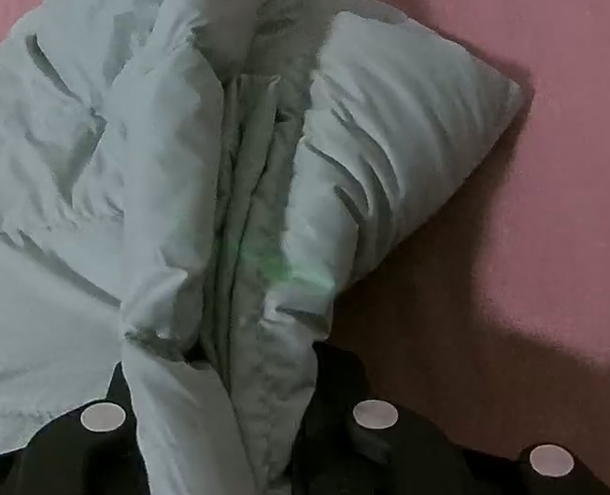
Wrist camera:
- Out of point (466, 280) and point (93, 98), which one is the farther away?
- Point (93, 98), I'd say.
- Quick one: point (507, 247) or point (42, 40), which is farther out from the camera?
- It would be point (42, 40).
- What's the depth of point (419, 213) in this frame, in metres?
- It's roughly 0.124 m from the lens.
- I'd like the distance from the camera to point (602, 31). Give it in metres.
- Estimated at 0.138 m.
- Could you tell me how far apart point (507, 247) and point (466, 280) really are, in metres?
- Straight line: 0.013 m.
- From point (602, 31), how far is point (42, 40), in metres?
- 0.188 m
- Find the distance between point (43, 299) and the camera. Give it in metres.
- Maybe 0.141 m.
- Point (93, 98) and point (419, 213): distance, in metres?
- ~0.109 m
